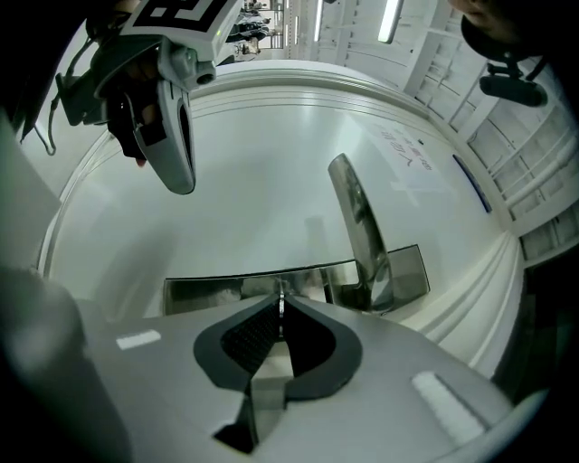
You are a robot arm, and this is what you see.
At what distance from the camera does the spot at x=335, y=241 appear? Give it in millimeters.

~156 millimeters.

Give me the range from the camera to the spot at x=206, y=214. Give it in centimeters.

~16.4 centimeters.

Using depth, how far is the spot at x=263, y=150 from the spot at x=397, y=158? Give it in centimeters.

~29.0 centimeters.

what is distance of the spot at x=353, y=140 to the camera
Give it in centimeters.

~24.9 centimeters.

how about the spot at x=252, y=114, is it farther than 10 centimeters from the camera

Yes.

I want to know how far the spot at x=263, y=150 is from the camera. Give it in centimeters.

~21.9 centimeters.

